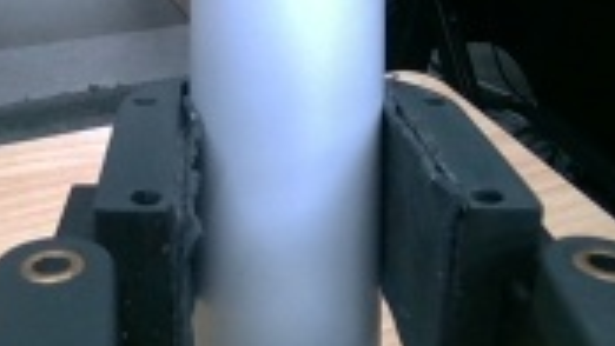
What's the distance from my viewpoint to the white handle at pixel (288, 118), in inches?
approximately 3.4 in
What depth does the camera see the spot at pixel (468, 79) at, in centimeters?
approximately 143.8 cm
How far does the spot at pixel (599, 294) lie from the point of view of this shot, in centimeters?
approximately 7.0 cm
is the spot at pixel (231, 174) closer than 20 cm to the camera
yes
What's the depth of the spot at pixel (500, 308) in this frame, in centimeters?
approximately 7.9 cm
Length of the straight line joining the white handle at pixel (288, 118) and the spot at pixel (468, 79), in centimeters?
approximately 139.3 cm
